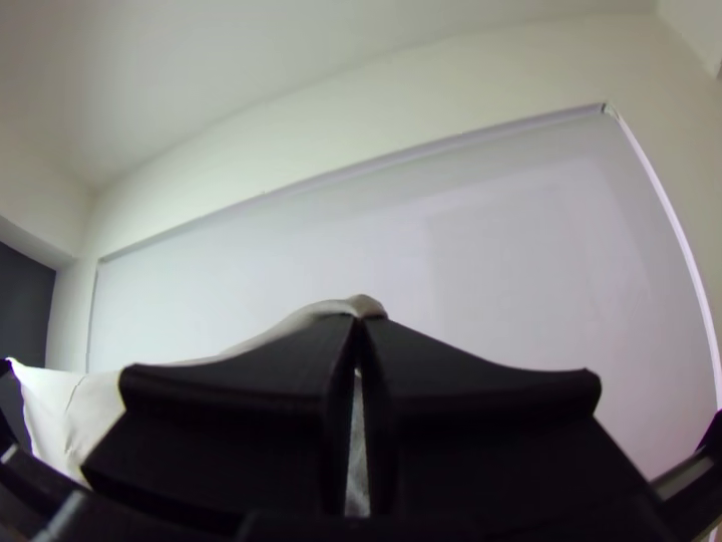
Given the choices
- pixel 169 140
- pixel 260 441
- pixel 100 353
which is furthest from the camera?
pixel 169 140

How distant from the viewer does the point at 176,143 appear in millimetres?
1185

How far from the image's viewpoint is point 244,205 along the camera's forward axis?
922mm

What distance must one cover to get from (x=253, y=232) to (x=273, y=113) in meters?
0.441

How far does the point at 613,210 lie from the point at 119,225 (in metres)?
1.634

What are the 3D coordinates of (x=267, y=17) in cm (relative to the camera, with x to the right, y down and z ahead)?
(-28.9, -75.8, 80.8)

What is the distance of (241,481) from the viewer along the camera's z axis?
0.107 ft

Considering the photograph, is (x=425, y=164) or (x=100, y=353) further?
(x=100, y=353)

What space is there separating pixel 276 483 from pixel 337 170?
0.864 metres

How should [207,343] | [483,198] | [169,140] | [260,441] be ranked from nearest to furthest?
[260,441]
[483,198]
[207,343]
[169,140]

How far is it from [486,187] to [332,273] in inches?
15.39

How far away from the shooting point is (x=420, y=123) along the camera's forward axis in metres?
0.816

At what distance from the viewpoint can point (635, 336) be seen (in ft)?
1.658

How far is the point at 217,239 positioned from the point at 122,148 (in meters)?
0.799

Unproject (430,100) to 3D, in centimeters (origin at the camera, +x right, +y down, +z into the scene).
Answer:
(19.0, -45.3, 83.3)

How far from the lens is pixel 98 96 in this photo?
0.938 meters

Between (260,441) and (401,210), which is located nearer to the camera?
(260,441)

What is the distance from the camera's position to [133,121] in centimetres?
106.9

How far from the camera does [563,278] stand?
0.592 m

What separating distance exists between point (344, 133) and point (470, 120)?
34.4 centimetres

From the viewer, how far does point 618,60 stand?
66.4 centimetres

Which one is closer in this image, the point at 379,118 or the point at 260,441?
the point at 260,441

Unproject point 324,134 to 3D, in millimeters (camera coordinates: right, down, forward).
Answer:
(-104, -380, 913)
